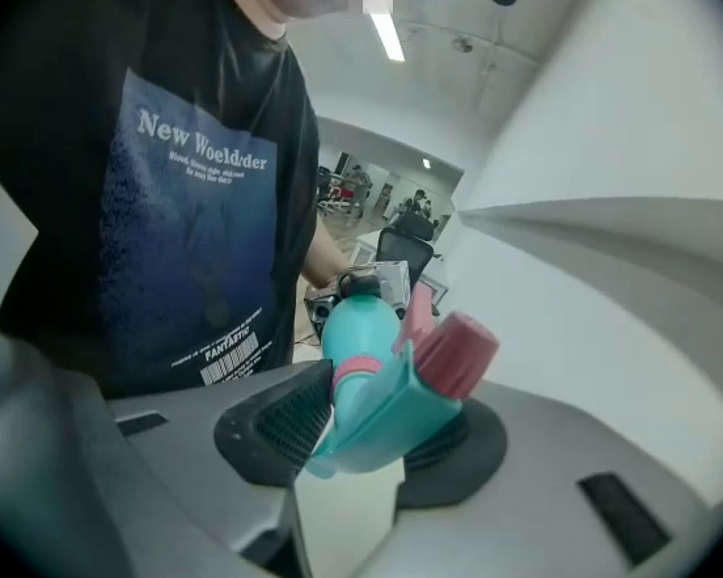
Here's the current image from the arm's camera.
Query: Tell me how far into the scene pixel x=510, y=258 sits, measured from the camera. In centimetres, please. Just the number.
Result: 85.8
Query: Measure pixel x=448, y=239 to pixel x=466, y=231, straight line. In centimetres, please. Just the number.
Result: 73.9
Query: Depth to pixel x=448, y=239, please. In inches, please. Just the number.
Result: 114.7
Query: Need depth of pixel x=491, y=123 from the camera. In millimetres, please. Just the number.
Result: 2091
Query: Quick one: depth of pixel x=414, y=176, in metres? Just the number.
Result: 5.350
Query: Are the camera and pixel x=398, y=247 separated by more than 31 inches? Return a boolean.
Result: true
